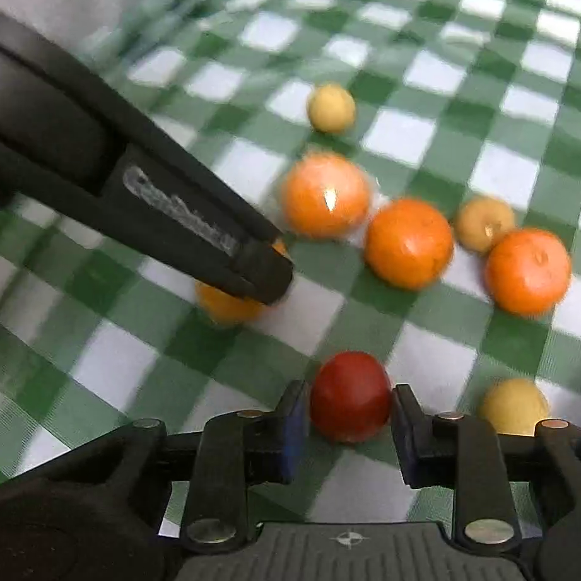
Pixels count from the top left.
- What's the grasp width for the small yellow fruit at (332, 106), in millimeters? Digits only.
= 26
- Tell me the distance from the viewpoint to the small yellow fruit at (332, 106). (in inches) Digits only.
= 9.3
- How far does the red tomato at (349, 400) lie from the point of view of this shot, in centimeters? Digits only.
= 13.7
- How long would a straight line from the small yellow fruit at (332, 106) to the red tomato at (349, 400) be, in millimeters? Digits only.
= 162
